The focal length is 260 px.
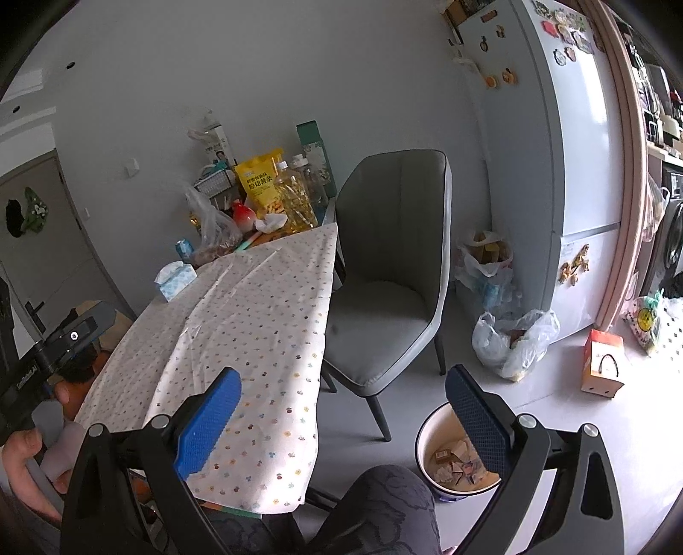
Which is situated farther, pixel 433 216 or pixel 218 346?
pixel 433 216

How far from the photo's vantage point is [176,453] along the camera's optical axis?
58 mm

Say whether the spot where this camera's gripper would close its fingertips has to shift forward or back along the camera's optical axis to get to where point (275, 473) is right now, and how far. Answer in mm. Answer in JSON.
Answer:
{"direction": "forward", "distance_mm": 104}

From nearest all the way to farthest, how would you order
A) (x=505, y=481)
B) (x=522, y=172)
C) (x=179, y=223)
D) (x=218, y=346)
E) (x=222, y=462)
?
1. (x=505, y=481)
2. (x=222, y=462)
3. (x=218, y=346)
4. (x=522, y=172)
5. (x=179, y=223)

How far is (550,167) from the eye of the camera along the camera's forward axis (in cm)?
56.1

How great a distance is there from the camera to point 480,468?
534 mm

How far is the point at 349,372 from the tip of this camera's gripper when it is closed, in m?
0.585

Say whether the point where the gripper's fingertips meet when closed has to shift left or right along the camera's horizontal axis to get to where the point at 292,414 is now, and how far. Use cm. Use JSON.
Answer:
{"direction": "left", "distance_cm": 6.2}

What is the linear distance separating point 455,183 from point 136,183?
174.4cm

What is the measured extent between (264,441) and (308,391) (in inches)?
3.65

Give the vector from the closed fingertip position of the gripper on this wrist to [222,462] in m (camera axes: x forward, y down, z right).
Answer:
(0.118, 0.171, -0.147)

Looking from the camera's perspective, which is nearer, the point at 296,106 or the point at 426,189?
the point at 426,189

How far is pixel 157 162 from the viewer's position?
1.037 m

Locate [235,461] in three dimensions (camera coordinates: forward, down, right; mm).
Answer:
(247, 201, -126)

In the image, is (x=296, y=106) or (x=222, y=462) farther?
(x=296, y=106)

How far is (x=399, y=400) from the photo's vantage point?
3.348 ft

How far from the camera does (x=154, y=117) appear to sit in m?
0.884

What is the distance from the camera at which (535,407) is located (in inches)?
29.84

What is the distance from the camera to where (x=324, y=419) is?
1046 mm

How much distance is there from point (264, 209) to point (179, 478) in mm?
1033

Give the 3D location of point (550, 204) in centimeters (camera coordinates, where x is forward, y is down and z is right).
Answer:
(63.7, -29.7, 70.1)

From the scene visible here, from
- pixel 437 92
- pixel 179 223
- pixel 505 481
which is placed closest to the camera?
pixel 505 481

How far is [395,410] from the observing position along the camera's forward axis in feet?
3.241

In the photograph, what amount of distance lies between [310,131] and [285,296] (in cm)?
78.4

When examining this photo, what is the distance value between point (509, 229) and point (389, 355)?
83.4cm

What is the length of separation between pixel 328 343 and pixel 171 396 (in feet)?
1.660

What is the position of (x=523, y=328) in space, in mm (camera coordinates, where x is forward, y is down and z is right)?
(874, 146, 740)
